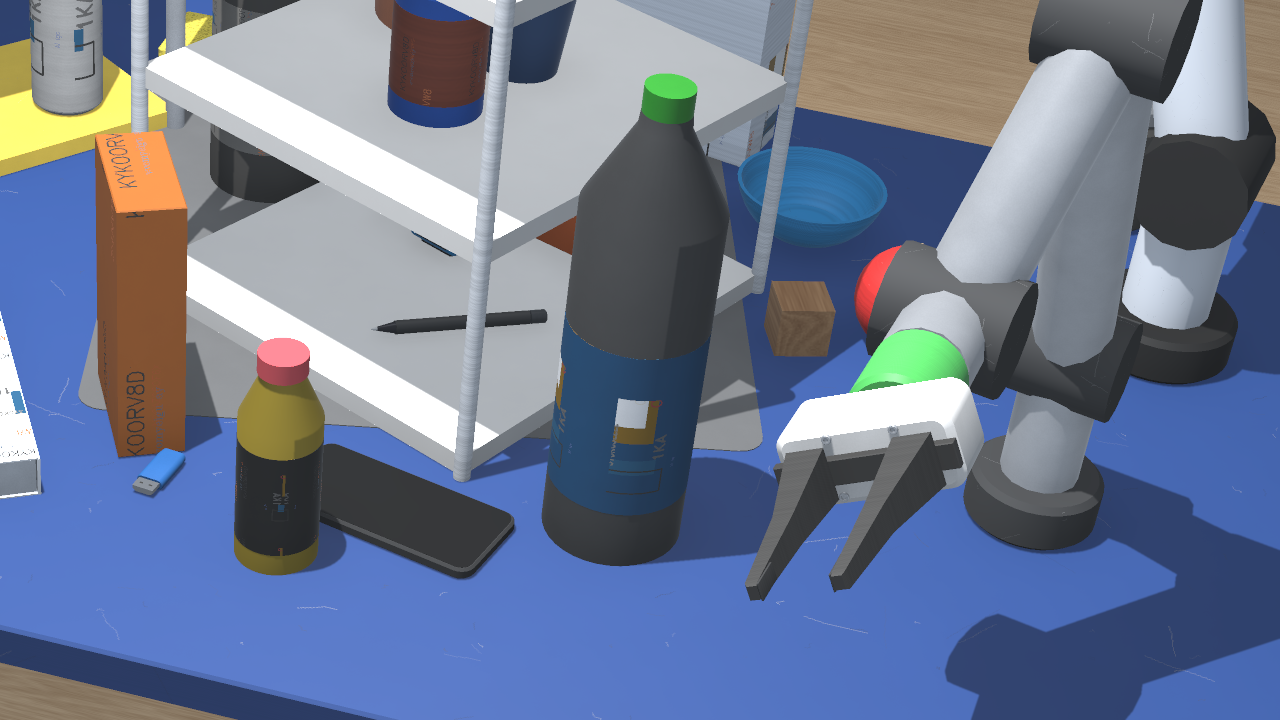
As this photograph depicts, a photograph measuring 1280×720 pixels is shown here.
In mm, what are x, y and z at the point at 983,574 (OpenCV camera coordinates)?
(217, 135, 1521)

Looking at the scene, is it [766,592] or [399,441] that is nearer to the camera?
[766,592]

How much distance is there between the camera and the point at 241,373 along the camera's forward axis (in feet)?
5.27

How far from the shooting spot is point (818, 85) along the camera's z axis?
3.82 meters

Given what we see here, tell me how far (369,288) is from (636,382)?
0.34m

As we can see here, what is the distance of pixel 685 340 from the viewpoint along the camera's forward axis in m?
1.40

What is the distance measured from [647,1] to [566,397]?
534mm

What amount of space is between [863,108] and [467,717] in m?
2.53

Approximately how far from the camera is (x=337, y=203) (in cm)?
177.0

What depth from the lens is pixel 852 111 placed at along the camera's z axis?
3.76 meters

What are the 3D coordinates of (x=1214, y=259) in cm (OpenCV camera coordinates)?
(40.4, -7.1, 169.7)

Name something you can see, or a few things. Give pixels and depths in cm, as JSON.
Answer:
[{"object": "phone", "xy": [409, 513], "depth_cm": 149.2}, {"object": "pen", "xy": [461, 321], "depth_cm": 164.6}]

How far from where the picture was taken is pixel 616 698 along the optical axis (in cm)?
138.7

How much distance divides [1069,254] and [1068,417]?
0.492ft

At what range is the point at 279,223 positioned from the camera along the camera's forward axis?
5.701 feet

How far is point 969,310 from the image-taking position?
1.25m

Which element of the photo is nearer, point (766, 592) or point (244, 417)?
point (766, 592)

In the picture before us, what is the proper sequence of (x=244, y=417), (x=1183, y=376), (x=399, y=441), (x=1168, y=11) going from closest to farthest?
1. (x=1168, y=11)
2. (x=244, y=417)
3. (x=399, y=441)
4. (x=1183, y=376)
